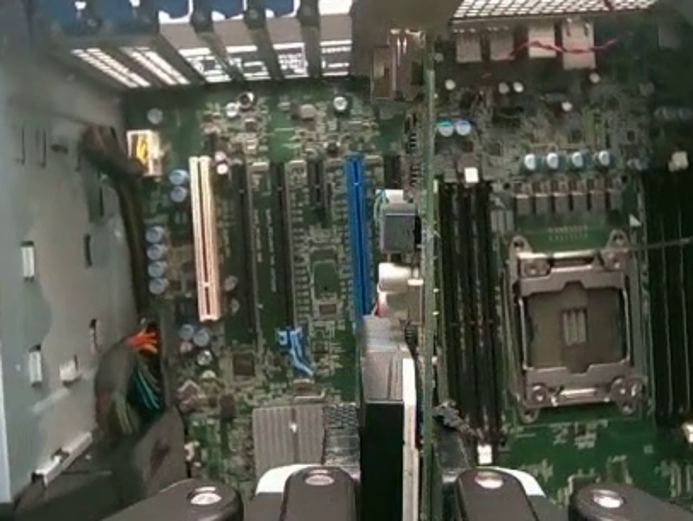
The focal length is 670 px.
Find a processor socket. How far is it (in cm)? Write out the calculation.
Location: (576, 313)
Edge pixels: (571, 252), (582, 404)
Span in the image = √((582 - 571)² + (404 - 252)²) = 152 px
True span ≈ 8.4 cm
Distance = focal length × true span / span in the image = 670 × 8.4 / 152 = 37.0 cm
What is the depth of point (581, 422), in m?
0.372
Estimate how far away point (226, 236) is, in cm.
36.4
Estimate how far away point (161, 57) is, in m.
0.293
